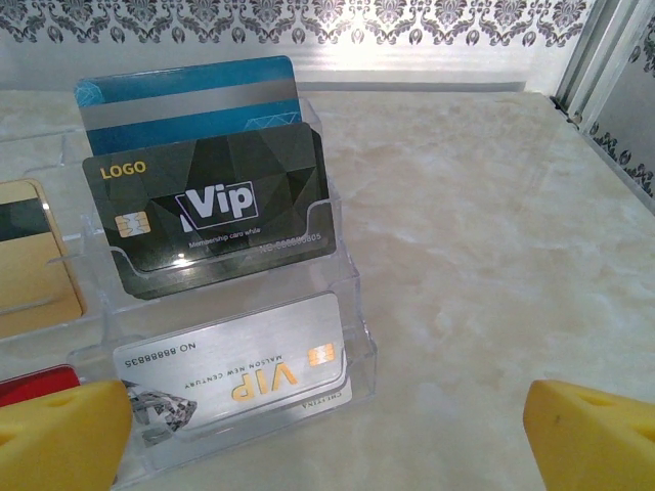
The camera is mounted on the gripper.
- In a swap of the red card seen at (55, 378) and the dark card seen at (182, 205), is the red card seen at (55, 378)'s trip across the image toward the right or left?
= right
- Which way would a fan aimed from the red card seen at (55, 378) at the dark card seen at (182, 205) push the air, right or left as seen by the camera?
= right
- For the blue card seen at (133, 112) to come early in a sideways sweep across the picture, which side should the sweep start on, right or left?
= left
